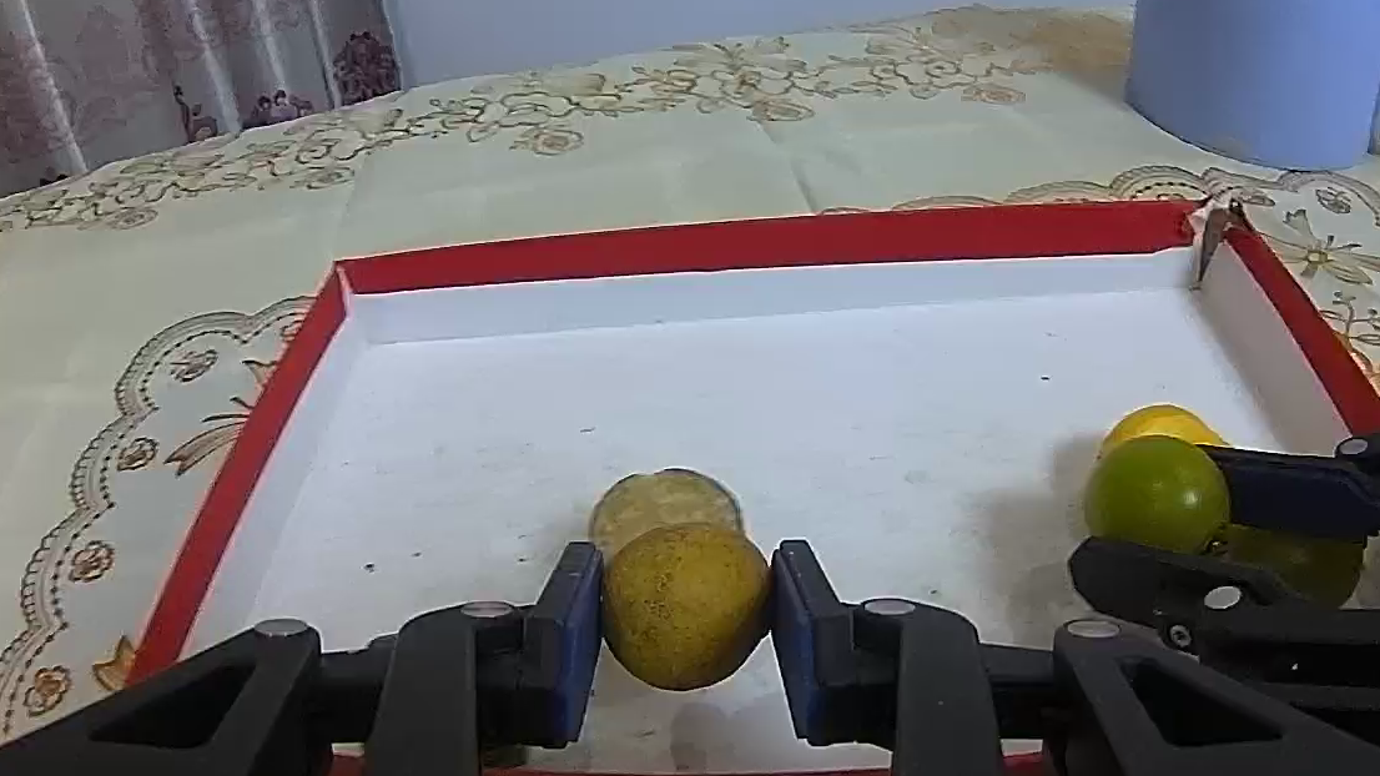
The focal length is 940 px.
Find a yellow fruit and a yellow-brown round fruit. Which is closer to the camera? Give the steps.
Yellow fruit: at (663, 494), depth: about 20.1 cm
Yellow-brown round fruit: at (683, 590), depth: about 13.5 cm
Comparison: 13.5 < 20.1
Closer to the camera: yellow-brown round fruit
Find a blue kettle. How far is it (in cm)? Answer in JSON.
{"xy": [1272, 33], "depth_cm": 37.3}
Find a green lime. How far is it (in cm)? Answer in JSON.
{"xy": [1154, 489], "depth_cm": 18.7}
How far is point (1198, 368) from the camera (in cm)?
27.6
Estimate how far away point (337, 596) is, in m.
0.235
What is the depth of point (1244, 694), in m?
0.074
